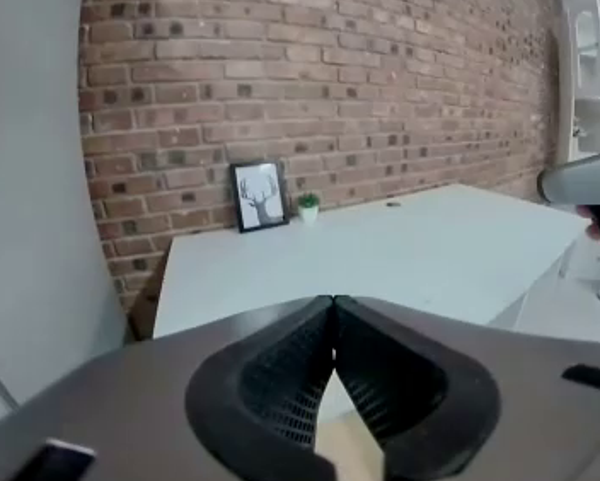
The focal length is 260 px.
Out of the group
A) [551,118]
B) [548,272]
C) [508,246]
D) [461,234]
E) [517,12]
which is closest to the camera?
[548,272]

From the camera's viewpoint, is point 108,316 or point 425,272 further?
point 108,316

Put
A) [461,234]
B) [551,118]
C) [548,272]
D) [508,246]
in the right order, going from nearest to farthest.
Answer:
1. [548,272]
2. [508,246]
3. [461,234]
4. [551,118]

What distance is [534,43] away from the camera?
1.021m

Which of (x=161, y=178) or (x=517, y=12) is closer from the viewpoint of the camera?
(x=161, y=178)

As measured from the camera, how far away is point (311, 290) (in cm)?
51.0

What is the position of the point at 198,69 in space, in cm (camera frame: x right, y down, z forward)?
(-29.1, -44.6, 58.0)

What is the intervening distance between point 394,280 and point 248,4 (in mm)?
822

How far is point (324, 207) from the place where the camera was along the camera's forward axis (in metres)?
0.895

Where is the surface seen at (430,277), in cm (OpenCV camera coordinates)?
(26.6, 8.5, 50.4)

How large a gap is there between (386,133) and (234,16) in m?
0.658

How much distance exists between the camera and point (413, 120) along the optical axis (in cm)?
89.2

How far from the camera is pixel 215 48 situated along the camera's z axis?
0.568 m

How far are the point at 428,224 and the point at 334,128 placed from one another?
0.435 meters

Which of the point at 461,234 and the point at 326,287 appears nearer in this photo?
the point at 326,287

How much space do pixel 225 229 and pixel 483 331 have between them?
784 millimetres

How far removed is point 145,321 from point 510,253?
108.2 centimetres

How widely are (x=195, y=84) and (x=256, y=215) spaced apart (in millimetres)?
412

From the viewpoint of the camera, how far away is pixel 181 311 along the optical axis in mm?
467

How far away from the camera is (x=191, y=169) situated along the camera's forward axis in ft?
2.267

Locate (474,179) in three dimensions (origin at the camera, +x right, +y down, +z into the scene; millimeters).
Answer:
(943, -290, 1179)

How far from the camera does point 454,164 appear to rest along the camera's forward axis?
1075mm

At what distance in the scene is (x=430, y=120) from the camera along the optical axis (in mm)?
923
